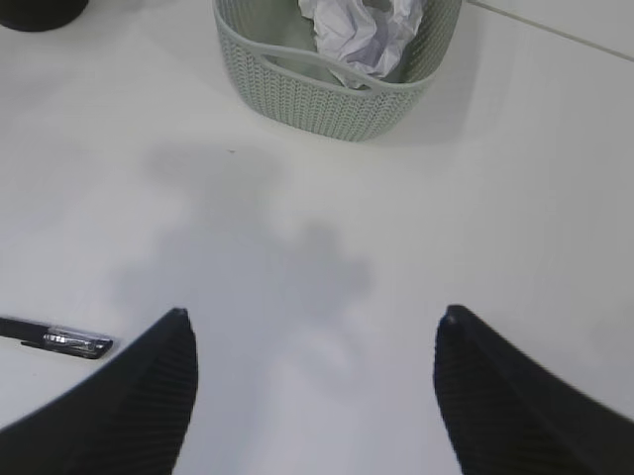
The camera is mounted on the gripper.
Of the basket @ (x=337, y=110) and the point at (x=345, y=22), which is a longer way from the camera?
the point at (x=345, y=22)
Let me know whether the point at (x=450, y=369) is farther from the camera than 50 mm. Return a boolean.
true
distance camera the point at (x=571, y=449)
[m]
~0.063 m
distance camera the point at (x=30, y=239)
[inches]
~12.5 in
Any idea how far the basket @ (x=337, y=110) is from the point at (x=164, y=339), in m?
~0.250 m
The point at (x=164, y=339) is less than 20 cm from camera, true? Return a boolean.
true
